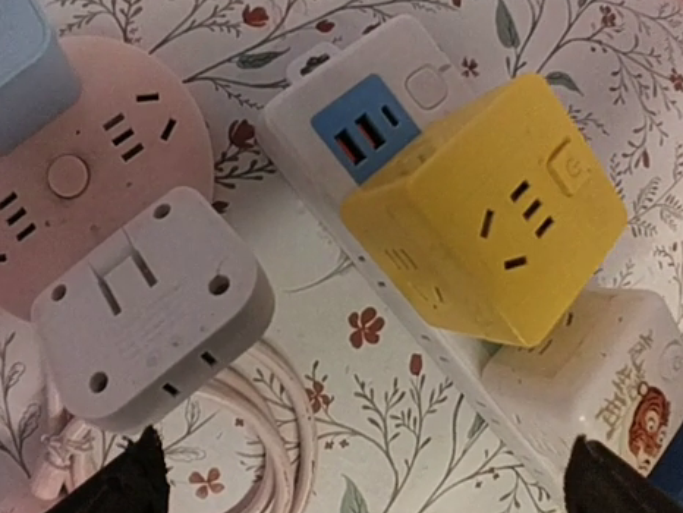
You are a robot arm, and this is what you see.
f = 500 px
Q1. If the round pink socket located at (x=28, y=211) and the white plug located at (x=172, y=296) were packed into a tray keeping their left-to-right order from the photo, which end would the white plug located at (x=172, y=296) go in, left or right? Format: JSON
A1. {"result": "right"}

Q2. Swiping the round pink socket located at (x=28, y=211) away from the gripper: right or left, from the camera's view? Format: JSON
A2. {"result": "left"}

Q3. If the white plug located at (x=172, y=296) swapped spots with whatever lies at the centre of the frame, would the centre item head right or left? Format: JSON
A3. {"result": "left"}

